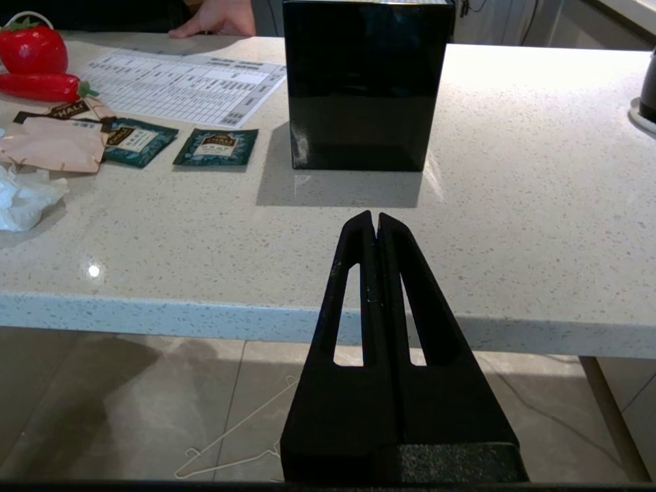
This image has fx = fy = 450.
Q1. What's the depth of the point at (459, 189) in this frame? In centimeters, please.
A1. ~42.2 centimeters.

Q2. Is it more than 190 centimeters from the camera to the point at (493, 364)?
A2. No.

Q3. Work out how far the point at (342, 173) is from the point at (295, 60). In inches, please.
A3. ~4.6 inches.

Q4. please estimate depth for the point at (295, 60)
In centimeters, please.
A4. ~36.4 centimeters.

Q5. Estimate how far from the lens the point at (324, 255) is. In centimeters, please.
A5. ~34.2 centimeters.

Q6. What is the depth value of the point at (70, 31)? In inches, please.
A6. ~30.8 inches.

